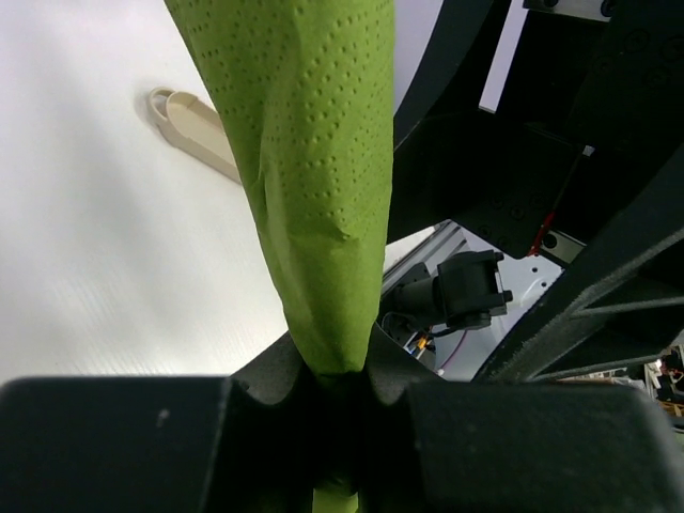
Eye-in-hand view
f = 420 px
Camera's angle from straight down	54°
